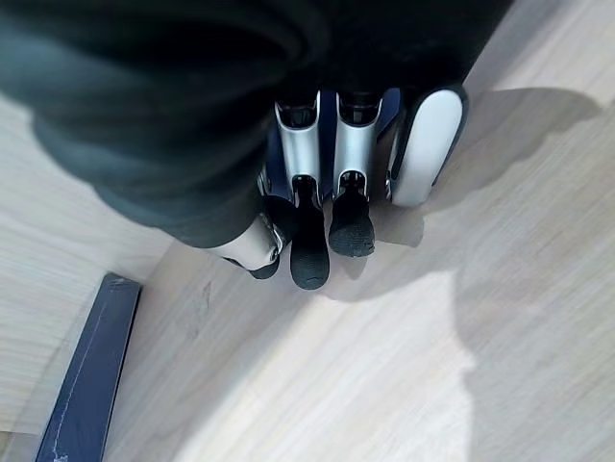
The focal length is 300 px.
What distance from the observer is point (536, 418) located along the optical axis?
72 mm

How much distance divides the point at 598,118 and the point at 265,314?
5.70 inches

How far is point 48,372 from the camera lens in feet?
1.223

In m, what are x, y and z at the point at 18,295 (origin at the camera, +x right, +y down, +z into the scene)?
(-0.279, 0.051, 0.306)

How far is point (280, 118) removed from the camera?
0.102m

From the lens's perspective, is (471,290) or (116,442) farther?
(116,442)

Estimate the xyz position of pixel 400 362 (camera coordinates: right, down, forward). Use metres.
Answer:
(0.035, 0.038, 0.100)

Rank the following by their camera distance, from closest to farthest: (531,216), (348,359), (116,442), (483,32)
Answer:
(483,32), (531,216), (348,359), (116,442)

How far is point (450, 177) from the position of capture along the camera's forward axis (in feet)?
0.359

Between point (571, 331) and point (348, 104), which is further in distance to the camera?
point (348, 104)

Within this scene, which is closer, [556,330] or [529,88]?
[556,330]

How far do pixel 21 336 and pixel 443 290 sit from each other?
43.3cm

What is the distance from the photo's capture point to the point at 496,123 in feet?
0.341

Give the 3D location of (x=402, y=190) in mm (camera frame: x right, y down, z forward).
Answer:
(37, -19, 104)

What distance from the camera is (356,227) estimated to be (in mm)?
104

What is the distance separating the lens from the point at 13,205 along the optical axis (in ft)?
0.827

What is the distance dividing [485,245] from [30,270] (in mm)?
375

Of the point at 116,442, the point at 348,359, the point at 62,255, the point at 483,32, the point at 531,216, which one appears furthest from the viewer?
the point at 62,255

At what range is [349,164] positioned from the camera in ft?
0.380

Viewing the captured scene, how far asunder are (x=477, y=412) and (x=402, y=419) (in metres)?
0.022

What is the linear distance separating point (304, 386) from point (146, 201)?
0.098m

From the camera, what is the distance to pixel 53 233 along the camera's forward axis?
0.281m

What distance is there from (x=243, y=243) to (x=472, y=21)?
0.238ft
